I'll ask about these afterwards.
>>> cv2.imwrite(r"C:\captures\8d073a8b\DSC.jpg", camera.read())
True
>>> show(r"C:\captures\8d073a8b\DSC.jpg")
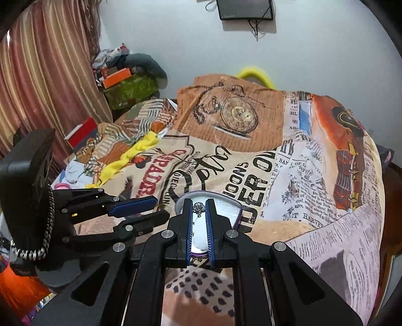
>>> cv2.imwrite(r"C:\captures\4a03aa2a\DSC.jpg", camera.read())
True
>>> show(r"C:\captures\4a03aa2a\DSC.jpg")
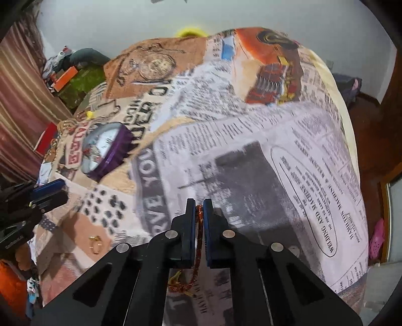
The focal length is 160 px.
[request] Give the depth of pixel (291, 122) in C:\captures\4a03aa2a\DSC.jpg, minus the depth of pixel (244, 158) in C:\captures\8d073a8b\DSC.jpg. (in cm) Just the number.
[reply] -20.4
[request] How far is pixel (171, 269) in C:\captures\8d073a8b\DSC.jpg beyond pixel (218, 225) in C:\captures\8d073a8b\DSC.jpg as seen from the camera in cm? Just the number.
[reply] 10.7
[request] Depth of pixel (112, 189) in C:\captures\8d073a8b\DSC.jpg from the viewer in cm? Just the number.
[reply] 31.2
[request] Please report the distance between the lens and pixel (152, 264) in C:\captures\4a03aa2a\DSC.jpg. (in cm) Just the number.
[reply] 5.6
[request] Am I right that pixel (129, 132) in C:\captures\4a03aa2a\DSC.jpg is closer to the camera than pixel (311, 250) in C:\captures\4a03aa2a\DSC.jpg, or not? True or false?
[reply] false
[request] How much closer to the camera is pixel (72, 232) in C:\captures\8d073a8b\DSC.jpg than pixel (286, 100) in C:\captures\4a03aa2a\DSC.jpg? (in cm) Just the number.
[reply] 12.5
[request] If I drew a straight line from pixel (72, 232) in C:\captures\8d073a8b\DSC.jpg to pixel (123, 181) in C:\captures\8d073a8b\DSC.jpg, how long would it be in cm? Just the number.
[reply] 22.1
